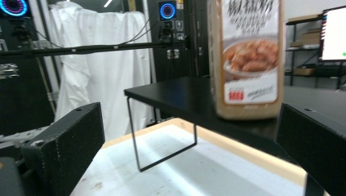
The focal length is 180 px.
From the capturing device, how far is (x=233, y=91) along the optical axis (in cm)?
18.3

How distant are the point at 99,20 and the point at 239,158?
1.854 meters

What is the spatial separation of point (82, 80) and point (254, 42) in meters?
1.729

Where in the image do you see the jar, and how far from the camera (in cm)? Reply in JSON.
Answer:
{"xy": [249, 57], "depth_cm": 17.4}

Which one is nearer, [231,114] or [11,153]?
[231,114]

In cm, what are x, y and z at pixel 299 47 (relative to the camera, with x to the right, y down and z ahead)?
(180.9, -71.1, 250.4)

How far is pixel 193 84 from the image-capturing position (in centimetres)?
41.5

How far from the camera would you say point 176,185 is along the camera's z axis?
40.1 cm

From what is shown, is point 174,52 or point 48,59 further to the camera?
point 174,52

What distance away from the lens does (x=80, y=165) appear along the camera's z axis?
2.92 inches

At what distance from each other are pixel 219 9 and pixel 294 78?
3.279m

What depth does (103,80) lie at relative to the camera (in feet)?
5.899

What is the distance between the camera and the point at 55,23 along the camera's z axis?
60.84 inches

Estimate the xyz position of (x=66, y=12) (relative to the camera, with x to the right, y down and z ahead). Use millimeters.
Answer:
(-951, -761, 1575)

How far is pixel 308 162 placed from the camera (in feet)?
0.241

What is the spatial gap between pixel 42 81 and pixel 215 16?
70.75 inches

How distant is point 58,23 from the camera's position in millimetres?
1539

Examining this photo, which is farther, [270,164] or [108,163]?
[108,163]
